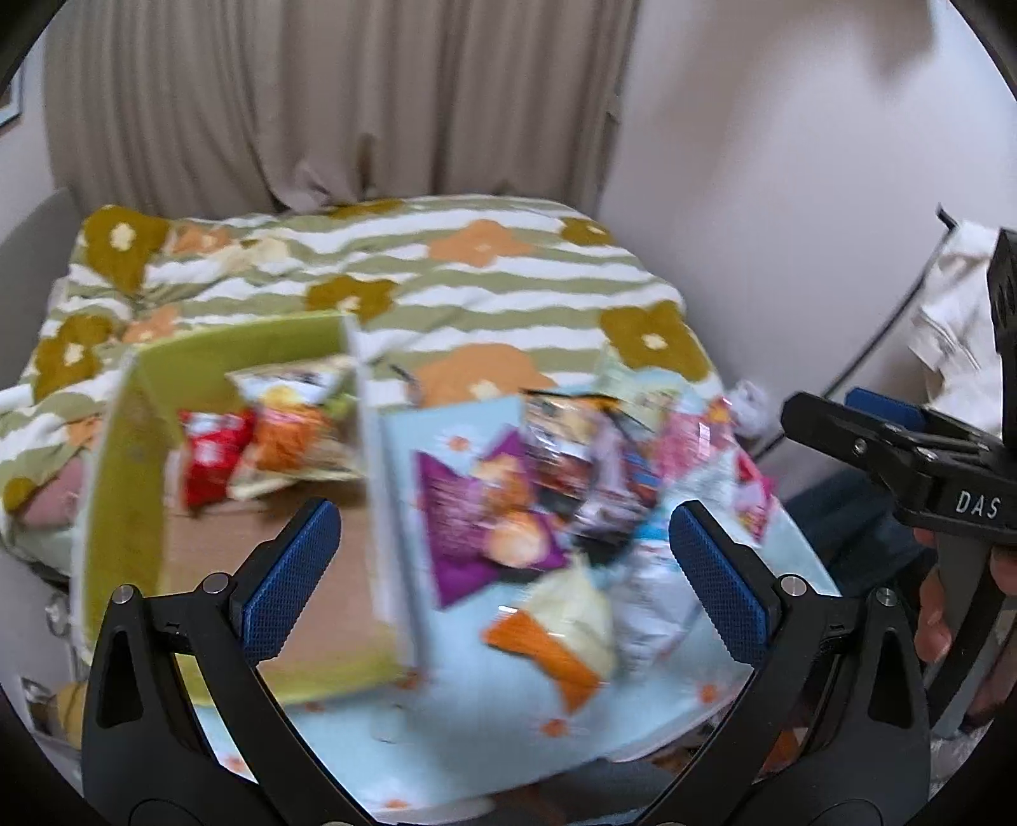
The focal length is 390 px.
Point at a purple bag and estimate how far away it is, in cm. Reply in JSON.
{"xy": [485, 523], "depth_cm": 27.9}
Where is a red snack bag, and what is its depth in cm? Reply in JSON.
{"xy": [217, 440], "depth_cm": 25.7}
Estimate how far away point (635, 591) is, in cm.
23.3
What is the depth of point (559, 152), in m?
1.121
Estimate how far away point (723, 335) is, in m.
0.986
